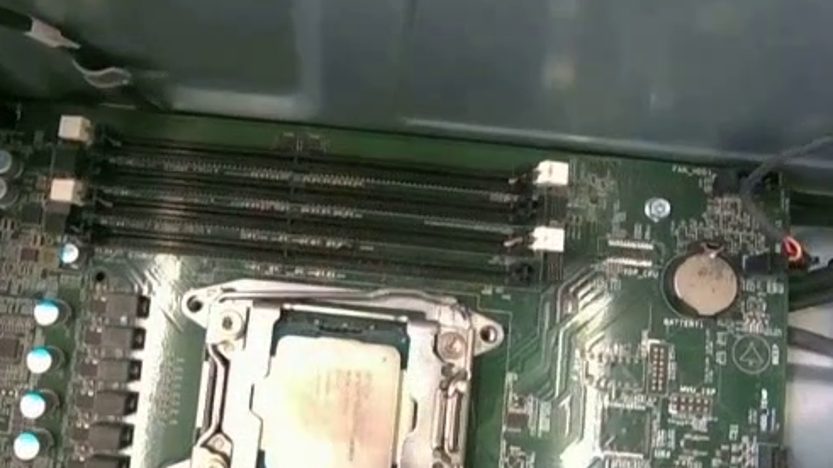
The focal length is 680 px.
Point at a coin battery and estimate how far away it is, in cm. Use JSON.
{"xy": [706, 280], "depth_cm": 21.0}
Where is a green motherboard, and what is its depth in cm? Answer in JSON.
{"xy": [640, 382], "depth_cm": 21.3}
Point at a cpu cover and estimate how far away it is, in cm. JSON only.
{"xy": [448, 399], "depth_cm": 20.7}
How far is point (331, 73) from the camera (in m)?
0.188
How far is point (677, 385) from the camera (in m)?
0.213
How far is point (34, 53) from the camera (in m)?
0.194
